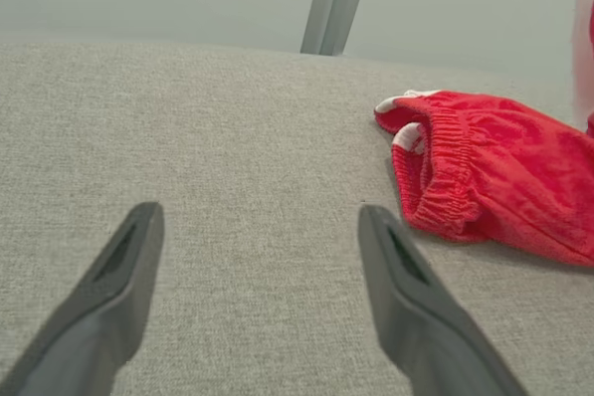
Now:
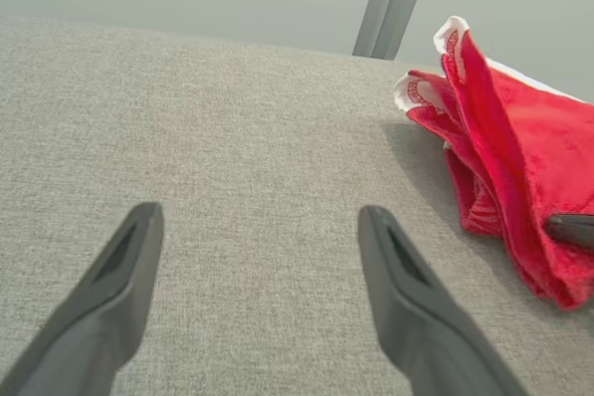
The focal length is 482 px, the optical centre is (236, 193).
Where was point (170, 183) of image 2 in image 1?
[96, 205]
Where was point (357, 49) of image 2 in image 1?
[305, 46]
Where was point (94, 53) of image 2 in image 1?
[18, 63]
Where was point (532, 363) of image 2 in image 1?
hidden
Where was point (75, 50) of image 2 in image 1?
out of view
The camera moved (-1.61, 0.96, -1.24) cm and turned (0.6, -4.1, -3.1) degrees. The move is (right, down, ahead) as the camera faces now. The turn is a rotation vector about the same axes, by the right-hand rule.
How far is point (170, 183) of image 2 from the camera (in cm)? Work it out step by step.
Match in image 1: (96, 205)
Lens distortion: small
Corrected for the turn = (96, 205) rotated by (-0.6, 4.1, 3.1) degrees = (132, 203)
Disparity in x = 132 - 170 = -38 px
Pixels from centre = 132 - 236 = -104 px
Depth = (focal length × move right - pixels from centre × move ahead) / disparity = (482 × (-1.61) - (-104) × (-1.24)) / (-38) = (-776.02 - 128.96) / (-38) = -904.98 / (-38) = 23.8 cm
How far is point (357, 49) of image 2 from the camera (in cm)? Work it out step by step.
Match in image 1: (305, 46)
Lens distortion: small
Corrected for the turn = (305, 46) rotated by (-0.6, 4.1, 3.1) degrees = (348, 54)
Disparity in x = 348 - 357 = -9 px, too small to triangulate
Estimated depth ≈ 73.8 cm
